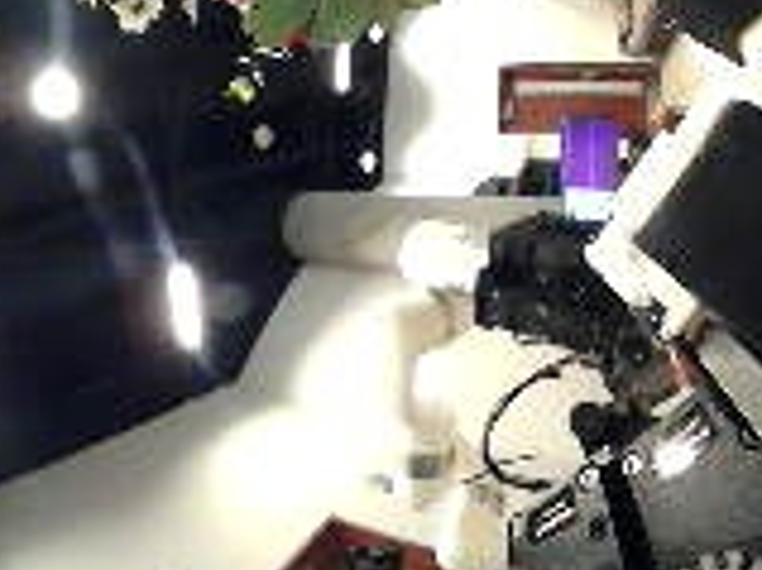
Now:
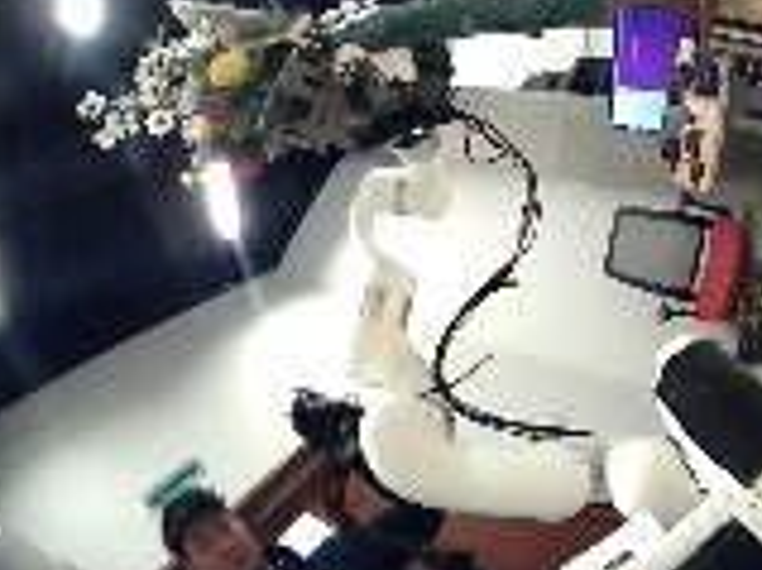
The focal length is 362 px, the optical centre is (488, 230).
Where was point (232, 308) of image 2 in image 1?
[191, 424]
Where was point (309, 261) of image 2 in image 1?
[269, 374]
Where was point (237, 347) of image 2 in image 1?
[201, 462]
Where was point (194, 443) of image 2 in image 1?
[171, 557]
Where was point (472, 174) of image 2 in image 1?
hidden
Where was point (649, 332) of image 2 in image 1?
hidden
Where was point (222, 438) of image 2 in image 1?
[201, 554]
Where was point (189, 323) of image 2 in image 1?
[150, 433]
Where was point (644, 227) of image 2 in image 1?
hidden
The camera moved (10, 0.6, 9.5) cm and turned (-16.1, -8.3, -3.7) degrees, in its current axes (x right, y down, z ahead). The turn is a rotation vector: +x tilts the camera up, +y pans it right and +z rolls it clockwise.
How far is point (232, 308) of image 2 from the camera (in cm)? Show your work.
Match in image 1: (191, 424)
Lens distortion: too large to triangulate
Depth ≈ 196.8 cm
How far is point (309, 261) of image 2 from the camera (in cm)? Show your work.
Match in image 1: (269, 374)
Lens distortion: too large to triangulate
Depth ≈ 239.9 cm
